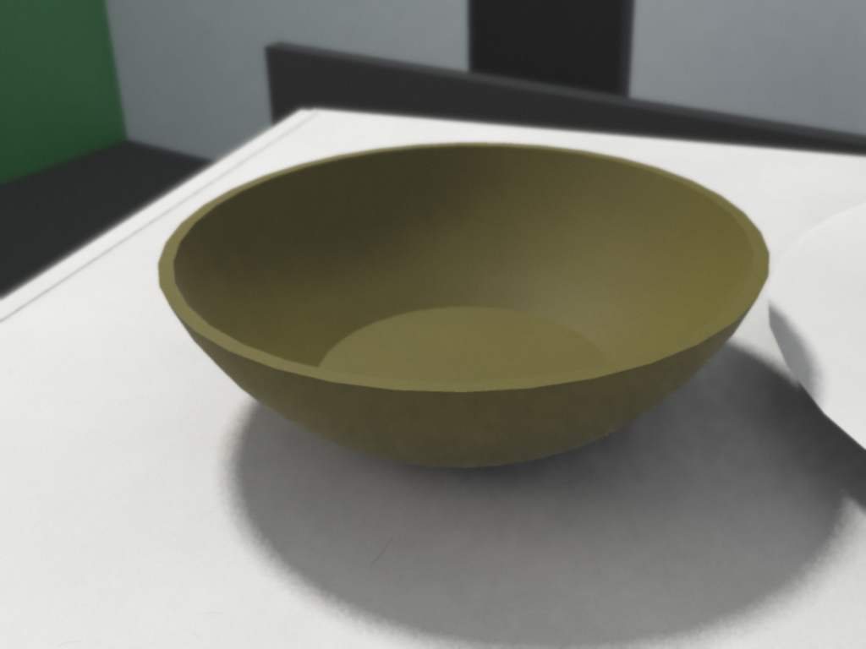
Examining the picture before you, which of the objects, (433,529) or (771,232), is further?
(771,232)

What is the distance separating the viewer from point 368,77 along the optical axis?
909 mm

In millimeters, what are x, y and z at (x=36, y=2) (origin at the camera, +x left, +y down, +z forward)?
(1324, -1078, 3684)

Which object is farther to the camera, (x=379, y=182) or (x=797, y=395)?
(x=379, y=182)

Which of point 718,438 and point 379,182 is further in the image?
point 379,182

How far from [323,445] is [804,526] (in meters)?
0.092

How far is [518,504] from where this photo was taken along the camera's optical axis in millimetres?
202

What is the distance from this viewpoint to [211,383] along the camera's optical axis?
24.4 cm

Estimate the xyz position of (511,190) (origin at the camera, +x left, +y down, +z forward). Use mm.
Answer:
(-19, -33, 271)

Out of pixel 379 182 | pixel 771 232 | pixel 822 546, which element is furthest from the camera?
pixel 771 232

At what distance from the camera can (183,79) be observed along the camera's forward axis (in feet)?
12.552

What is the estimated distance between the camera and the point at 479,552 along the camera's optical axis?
0.626ft

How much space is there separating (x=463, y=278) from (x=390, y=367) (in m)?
0.039

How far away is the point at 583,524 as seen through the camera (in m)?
0.197

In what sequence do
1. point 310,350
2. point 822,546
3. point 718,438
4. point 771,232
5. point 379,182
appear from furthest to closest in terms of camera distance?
point 771,232 → point 379,182 → point 310,350 → point 718,438 → point 822,546

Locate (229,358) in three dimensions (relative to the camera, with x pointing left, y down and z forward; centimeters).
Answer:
(3.4, 0.6, 18.6)

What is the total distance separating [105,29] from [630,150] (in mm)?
3897

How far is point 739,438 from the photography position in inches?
8.65

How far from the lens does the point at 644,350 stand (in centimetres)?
23.4

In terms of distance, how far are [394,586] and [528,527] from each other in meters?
0.028

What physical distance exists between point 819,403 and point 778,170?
17.1 cm

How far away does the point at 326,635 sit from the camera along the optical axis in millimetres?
174

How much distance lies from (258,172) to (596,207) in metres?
0.143
